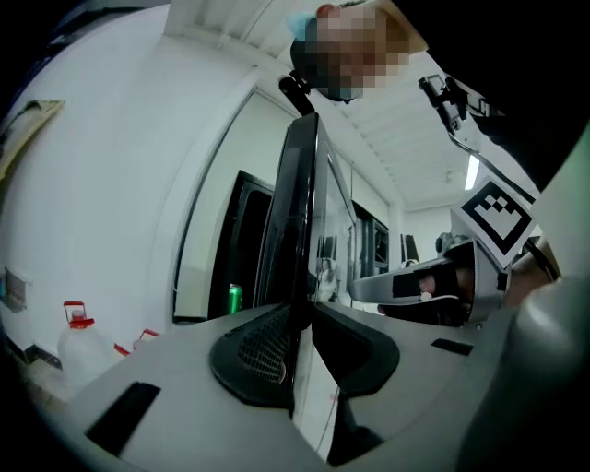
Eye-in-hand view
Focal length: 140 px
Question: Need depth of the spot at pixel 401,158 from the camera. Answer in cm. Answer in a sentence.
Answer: Relative to the camera, the spot at pixel 401,158 sits at a depth of 217 cm.

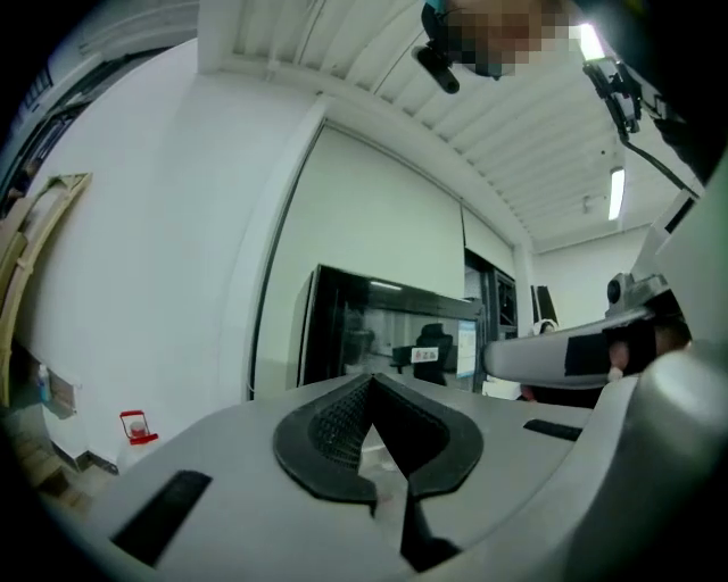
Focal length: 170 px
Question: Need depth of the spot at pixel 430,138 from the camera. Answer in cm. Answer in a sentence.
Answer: Relative to the camera, the spot at pixel 430,138 sits at a depth of 137 cm.

